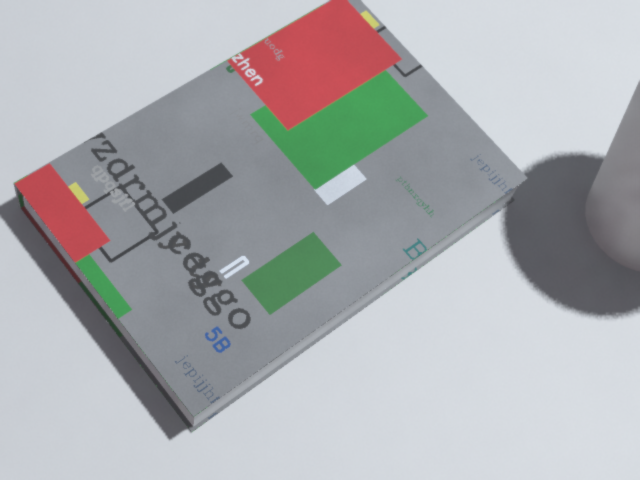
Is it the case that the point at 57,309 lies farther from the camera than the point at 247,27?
No
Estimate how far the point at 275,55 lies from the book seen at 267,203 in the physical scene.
Roughly 0.083m
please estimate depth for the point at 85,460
Roughly 0.486m
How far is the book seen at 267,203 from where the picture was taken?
Roughly 0.526m
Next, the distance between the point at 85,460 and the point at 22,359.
Roughly 0.054m
